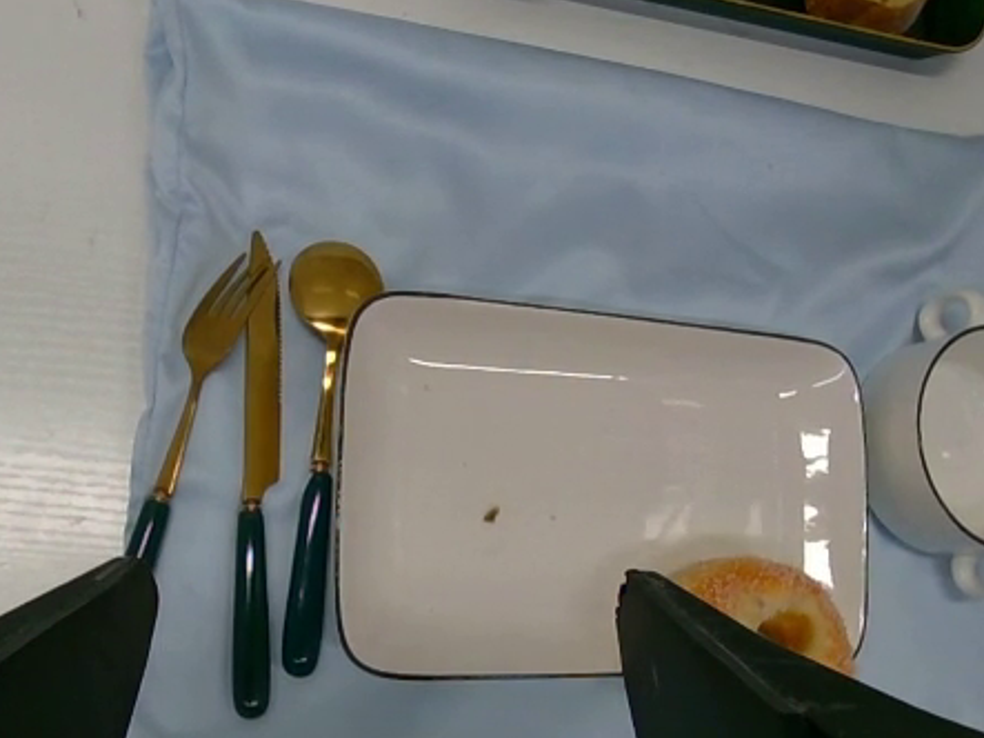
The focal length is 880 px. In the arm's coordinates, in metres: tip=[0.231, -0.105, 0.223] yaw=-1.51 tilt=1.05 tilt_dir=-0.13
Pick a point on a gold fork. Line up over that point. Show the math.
Gold fork: pixel (221, 316)
Where the gripper would land: (243, 594)
Offset right in the picture ≈ -0.012 m
Offset up in the picture ≈ 0.111 m
Picture right, in the arm's axes = (cos(yaw), sin(yaw)) = (cos(-1.51), sin(-1.51)) = (0.061, -0.998)
Picture up, in the arm's axes = (-sin(yaw), cos(yaw)) = (0.998, 0.061)
Move = offset right · picture right + offset up · picture up = -0.012 · (0.061, -0.998) + 0.111 · (0.998, 0.061) = (0.110, 0.019) m
Target = tip + move = (0.231, -0.105) + (0.110, 0.019) = (0.341, -0.086) m
Length of the move = √(0.110² + 0.019²) = 0.112 m
Lined up to begin with (within 0.02 m)? 0.112 ≥ 0.02, so no
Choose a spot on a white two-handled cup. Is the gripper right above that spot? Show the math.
White two-handled cup: pixel (976, 416)
Where the gripper would land: (243, 594)
Offset right in the picture ≈ 0.362 m
Offset up in the picture ≈ 0.092 m
Picture right, in the arm's axes = (cos(yaw), sin(yaw)) = (cos(-1.51), sin(-1.51)) = (0.061, -0.998)
Picture up, in the arm's axes = (-sin(yaw), cos(yaw)) = (0.998, 0.061)
Move = offset right · picture right + offset up · picture up = 0.362 · (0.061, -0.998) + 0.092 · (0.998, 0.061) = (0.114, -0.356) m
Target = tip + move = (0.231, -0.105) + (0.114, -0.356) = (0.345, -0.461) m
Length of the move = √(0.114² + (-0.356)²) = 0.374 m
Lined up (within 0.02 m)? 0.374 ≥ 0.02, so no
